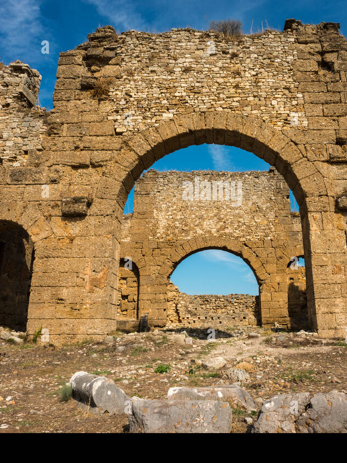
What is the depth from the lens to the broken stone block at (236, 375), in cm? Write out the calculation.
Edge pixels: (223, 374), (249, 376)
True size across the view ≈ 34.0 cm
Apparent size = sqrt((249 - 223)^2 + (376 - 374)^2) = 26 px
Focal length ≈ 380 px
Distance = focal length * true size / apparent size = 380 * 34.0 / 26 = 496.9 cm
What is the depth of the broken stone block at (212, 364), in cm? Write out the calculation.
Edge pixels: (201, 366), (226, 361)
True size across the view ≈ 36.3 cm
Apparent size = sqrt((226 - 201)^2 + (366 - 361)^2) = 25 px
Distance = focal length * true size / apparent size = 380 * 36.3 / 25 = 551.8 cm
